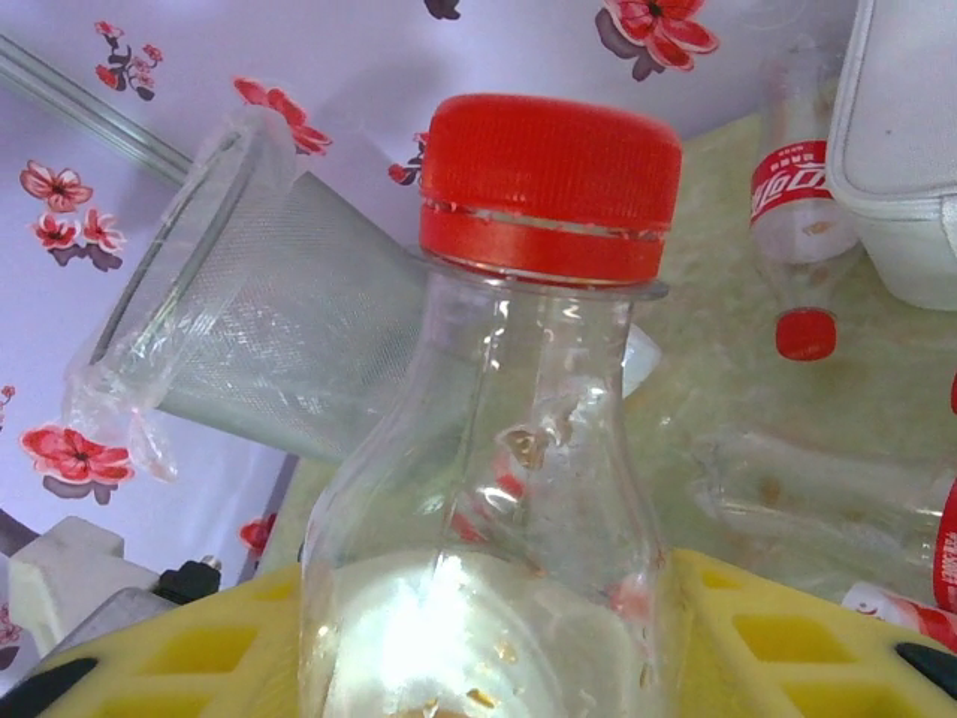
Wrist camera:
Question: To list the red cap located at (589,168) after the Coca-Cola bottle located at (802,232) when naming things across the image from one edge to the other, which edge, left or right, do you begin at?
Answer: Right.

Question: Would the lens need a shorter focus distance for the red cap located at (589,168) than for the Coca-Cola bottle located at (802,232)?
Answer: Yes.

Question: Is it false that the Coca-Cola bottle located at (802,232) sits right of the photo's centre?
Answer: No.

